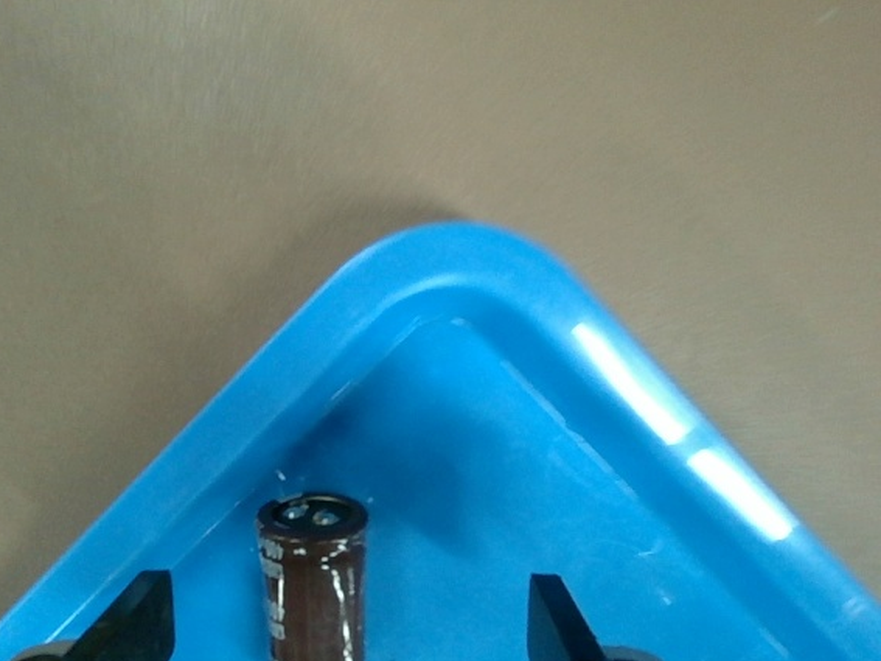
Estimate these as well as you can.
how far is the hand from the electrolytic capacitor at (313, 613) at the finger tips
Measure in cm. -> That's about 2.3 cm.
